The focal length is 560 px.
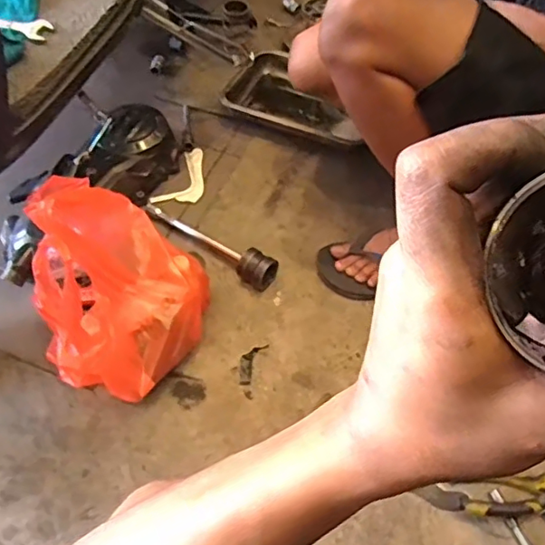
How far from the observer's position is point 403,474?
198mm

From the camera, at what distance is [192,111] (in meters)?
1.172

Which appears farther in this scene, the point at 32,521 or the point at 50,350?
the point at 50,350

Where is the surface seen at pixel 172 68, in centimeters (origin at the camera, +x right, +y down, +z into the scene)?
(-22.9, -46.7, 127.8)

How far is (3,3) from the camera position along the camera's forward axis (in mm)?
850

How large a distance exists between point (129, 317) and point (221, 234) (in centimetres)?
26.7

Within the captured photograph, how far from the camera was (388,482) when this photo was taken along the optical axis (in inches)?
7.94

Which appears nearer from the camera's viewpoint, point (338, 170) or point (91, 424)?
point (91, 424)

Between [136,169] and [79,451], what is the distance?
1.590 feet

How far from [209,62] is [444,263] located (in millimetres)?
1234

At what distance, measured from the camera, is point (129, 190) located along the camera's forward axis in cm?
98.0

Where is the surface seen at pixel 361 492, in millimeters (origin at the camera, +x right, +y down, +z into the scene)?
(33, 81, 207)

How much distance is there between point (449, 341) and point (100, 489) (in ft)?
2.294

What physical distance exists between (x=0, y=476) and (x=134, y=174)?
1.708ft

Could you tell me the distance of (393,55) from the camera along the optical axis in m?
0.661

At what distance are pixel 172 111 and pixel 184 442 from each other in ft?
2.285

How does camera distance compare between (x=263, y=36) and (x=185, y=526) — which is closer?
(x=185, y=526)

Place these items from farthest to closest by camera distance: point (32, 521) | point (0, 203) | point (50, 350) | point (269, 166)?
point (269, 166) → point (0, 203) → point (50, 350) → point (32, 521)

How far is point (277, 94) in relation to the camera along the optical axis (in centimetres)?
122.7

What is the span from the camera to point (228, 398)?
814 mm

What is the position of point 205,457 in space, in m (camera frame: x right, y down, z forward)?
(-0.093, 0.256, 0.772)

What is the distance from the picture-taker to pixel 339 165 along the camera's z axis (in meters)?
1.087

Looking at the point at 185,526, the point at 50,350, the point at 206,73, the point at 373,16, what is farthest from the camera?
the point at 206,73
